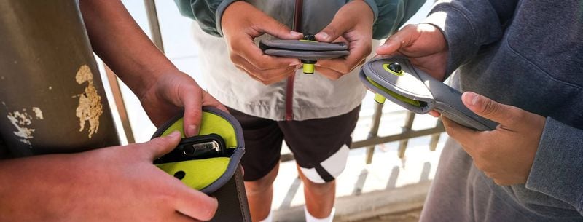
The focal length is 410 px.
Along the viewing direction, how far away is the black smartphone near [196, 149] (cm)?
44.5 cm

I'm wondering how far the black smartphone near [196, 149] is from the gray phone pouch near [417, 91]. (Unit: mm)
303 mm

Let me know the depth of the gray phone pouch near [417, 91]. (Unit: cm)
55.2 cm

